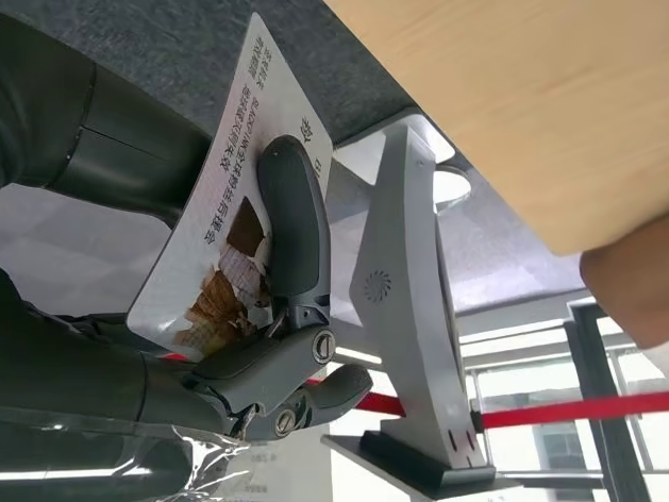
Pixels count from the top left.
Report the point-to-point distance between the spot at pixel <356, 196> and the spot at pixel <478, 102>. I need it in cm. A rough figure will do.
Approx. 143 centimeters.
Compared to the spot at pixel <650, 89>, how much farther from the lens is the spot at pixel <633, 178>? I need it in cm. A rough figure will do.
Approx. 9 centimeters.
How far is the spot at pixel <400, 66> from me, looking through this camera? I need it in cm. A rough figure will do.
Approx. 27 centimeters.
Estimate depth: the spot at pixel <667, 33>. I need it in cm. A rough figure will do.
Approx. 27 centimeters.
I'd like to know which is nearer the camera: the spot at pixel <356, 196> or the spot at pixel <478, 102>.
The spot at pixel <478, 102>.
Distance of the spot at pixel <394, 203> from the lens? I need it in cm. A rough figure will do.
Approx. 129 centimeters.
